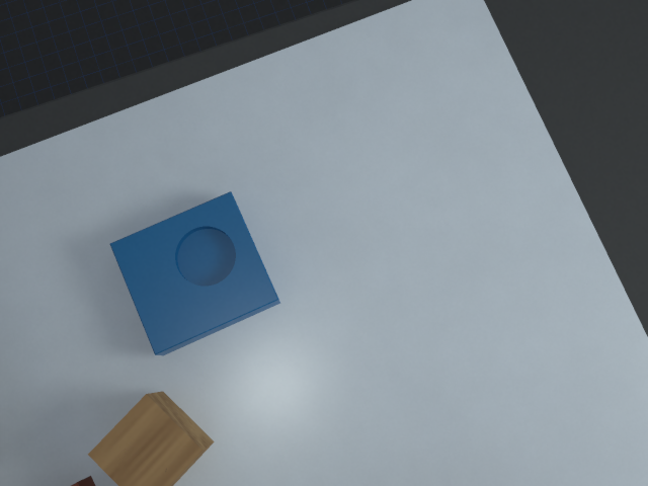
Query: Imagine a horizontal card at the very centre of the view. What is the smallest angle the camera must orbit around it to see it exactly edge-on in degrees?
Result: 80
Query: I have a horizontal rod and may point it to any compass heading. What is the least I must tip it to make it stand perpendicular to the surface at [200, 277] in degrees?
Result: 90
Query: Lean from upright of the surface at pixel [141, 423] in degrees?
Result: 90
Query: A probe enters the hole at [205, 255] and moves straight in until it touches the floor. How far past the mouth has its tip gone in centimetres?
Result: 0.6
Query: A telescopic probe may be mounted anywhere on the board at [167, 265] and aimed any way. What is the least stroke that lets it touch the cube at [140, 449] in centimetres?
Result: 1.6
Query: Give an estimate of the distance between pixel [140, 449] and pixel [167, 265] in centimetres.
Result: 8.1
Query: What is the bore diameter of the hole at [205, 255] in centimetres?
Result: 2.8
